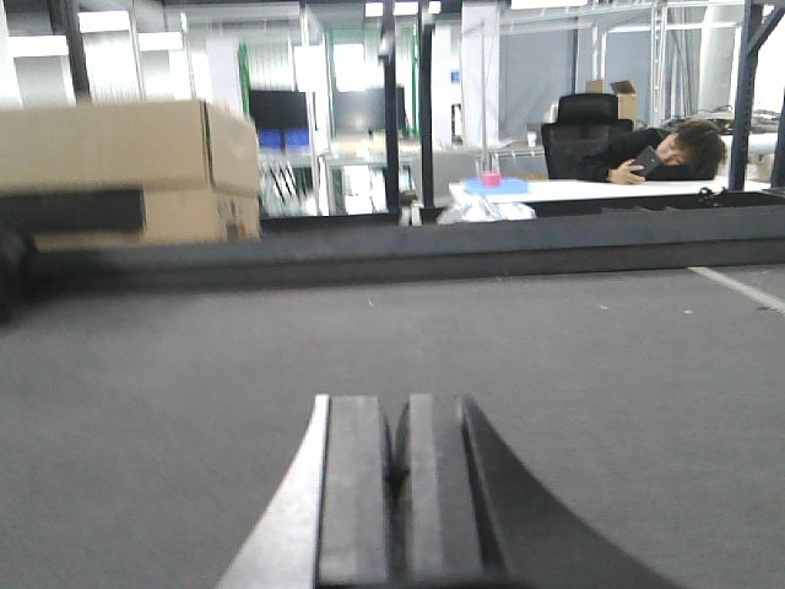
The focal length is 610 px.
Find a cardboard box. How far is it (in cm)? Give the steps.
Location: (187, 144)
Endpoints: (129, 103), (129, 185)
Span in pixels = 185 − 103 = 82 px
True span ≈ 11.9 cm
Depth = focal length × true span / span in pixels = 610 × 11.9 / 82 = 88.5 cm
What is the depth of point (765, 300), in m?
0.728
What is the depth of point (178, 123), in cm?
89.8
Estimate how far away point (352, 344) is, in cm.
66.8
